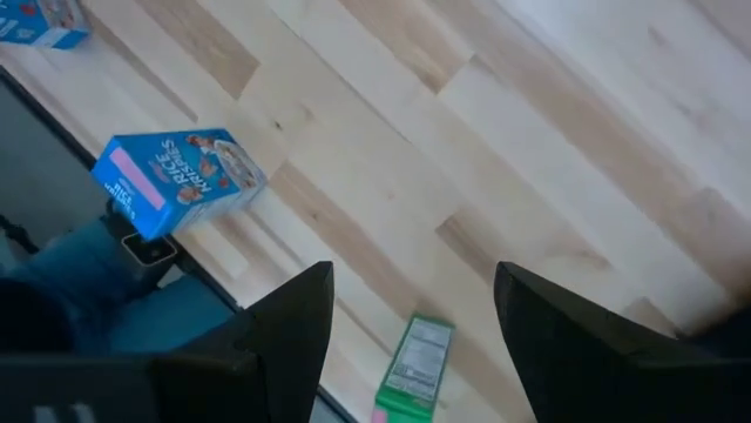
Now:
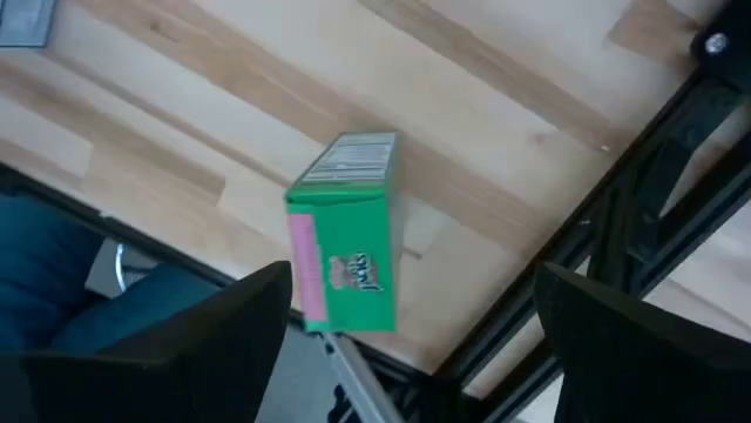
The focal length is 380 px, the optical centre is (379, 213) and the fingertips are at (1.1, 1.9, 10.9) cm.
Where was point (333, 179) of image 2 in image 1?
[403, 389]
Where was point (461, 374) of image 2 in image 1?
out of view
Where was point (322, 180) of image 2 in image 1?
[396, 388]
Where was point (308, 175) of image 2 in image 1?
[389, 378]
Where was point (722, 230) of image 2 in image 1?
out of view
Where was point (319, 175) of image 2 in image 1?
[396, 381]
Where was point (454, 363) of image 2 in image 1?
out of view
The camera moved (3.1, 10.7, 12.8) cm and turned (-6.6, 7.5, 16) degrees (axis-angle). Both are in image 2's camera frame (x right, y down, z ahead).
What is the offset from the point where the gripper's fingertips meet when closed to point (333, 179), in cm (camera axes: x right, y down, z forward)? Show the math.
Same point in image 1: (403, 389)
Lens distortion: small
With the camera's turn undone = (403, 389) rotated by (6.6, -7.5, -16) degrees = (393, 332)
Shift in y = 332 - 179 = 153 px
Pixels from centre = 332 - 213 = 119 px
Depth = (focal length * move down - pixels from centre * move ahead) / shift = (380 * 10.7 - 119 * 12.8) / 153 = (4066 - 1523.2) / 153 = 2542.8 / 153 = 16.6 cm
Right of the camera = (x - centre x) * depth / focal length = (333 - 379) * 16.6 / 380 = -2.0 cm
Down from the camera = (y - centre y) * depth / focal length = (179 - 213) * 16.6 / 380 = -1.5 cm
Offset = (right, down, depth) - fingertips = (-2.0, -1.5, 16.6) - (1.1, 1.9, 10.9) = (-3.1, -3.4, 5.7) cm
Is that point where the fingertips would close? no
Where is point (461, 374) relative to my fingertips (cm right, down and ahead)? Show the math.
Same point in image 1: out of view, so can't triangulate
Estimated depth ~ 33.2 cm
Right of the camera = (x - centre x) * depth / focal length = (461 - 379) * 33.2 / 380 = 7.2 cm
Down from the camera = (y - centre y) * depth / focal length = (374 - 213) * 33.2 / 380 = 14.1 cm
Offset = (right, down, depth) - fingertips = (7.2, 14.1, 33.2) - (1.1, 1.9, 10.9) = (6.1, 12.2, 22.3) cm
Is that point where the fingertips would close? no
